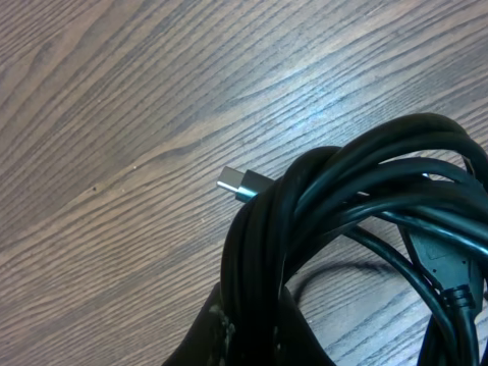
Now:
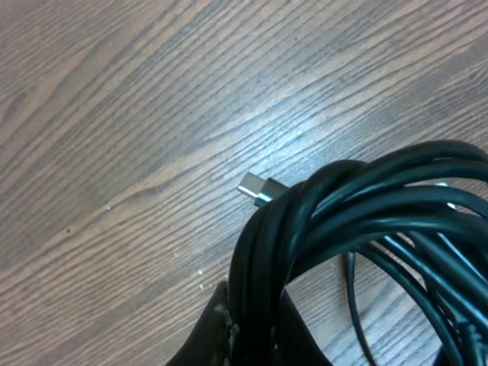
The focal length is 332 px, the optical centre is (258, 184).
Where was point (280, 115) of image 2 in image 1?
[323, 73]
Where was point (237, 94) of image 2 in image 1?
[276, 47]
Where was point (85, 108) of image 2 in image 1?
[112, 60]
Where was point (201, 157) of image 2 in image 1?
[233, 117]
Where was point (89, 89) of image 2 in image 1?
[116, 38]
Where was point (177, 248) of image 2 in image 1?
[204, 213]
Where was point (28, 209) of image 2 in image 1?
[54, 164]
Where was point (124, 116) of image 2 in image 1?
[153, 69]
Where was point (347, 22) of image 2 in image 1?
out of view
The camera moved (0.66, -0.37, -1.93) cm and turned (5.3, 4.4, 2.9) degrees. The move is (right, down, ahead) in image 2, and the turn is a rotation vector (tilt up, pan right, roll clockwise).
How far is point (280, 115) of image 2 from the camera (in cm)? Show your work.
Same point in image 1: (323, 73)
Lens distortion: small
Corrected for the turn = (323, 73) rotated by (-5.3, -4.4, -2.9) degrees = (291, 105)
Disparity in x = 291 − 280 = 11 px
Pixels from centre = 291 − 258 = 33 px
Depth = (focal length × move right − pixels from centre × move ahead) ÷ disparity = (332 × 0.66 − 33 × (-1.93)) ÷ 11 = (219.12 − (-63.69)) ÷ 11 = 282.81 ÷ 11 = 25.7 cm
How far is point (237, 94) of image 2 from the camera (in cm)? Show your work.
Same point in image 1: (276, 47)
Lens distortion: small
Corrected for the turn = (276, 47) rotated by (-5.3, -4.4, -2.9) degrees = (244, 82)
Disparity in y = 82 − 94 = -12 px
Pixels from centre = 82 − 184 = -102 px
Depth = (focal length × move down − pixels from centre × move ahead) ÷ disparity = (332 × (-0.37) − (-102) × (-1.93)) ÷ (-12) = (-122.84 − 196.86) ÷ (-12) = -319.7 ÷ (-12) = 26.6 cm
